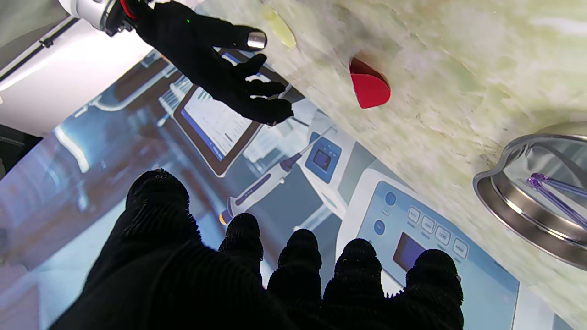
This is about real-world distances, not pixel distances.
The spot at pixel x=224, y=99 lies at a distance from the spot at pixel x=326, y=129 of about 19.5 in.
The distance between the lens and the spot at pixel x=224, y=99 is 10.9 in.
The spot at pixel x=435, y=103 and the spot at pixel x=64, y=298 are 42.9 in apart.
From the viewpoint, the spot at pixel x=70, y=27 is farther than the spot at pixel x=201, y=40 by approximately 38.1 in.
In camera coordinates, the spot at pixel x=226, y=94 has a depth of 10.8 in.
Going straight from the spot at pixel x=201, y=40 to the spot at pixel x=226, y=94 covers 2.3 in.
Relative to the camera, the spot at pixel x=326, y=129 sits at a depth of 29.1 in.
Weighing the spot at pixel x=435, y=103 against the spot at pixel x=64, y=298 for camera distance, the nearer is the spot at pixel x=435, y=103.
